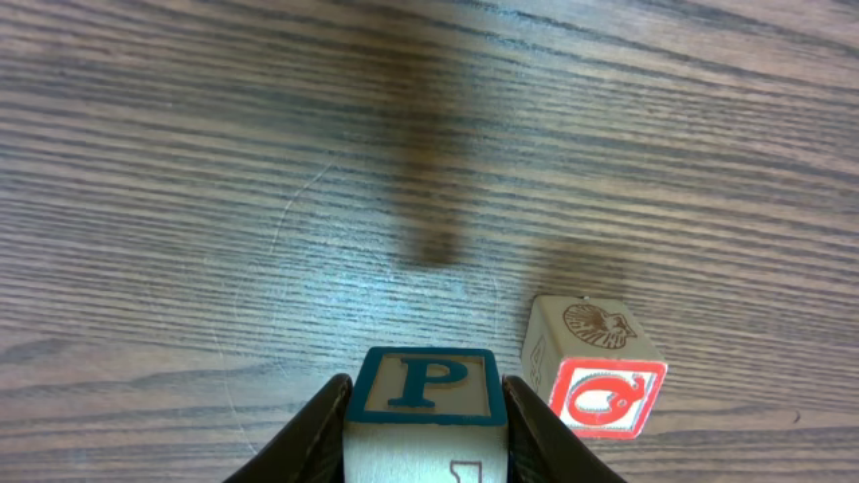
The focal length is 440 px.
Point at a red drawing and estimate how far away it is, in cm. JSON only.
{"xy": [627, 393], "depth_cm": 11.9}
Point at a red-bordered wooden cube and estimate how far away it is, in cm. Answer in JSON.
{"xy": [595, 366], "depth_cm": 11.5}
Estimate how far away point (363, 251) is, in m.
0.133
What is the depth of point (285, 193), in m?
0.124
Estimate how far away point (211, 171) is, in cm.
12.1
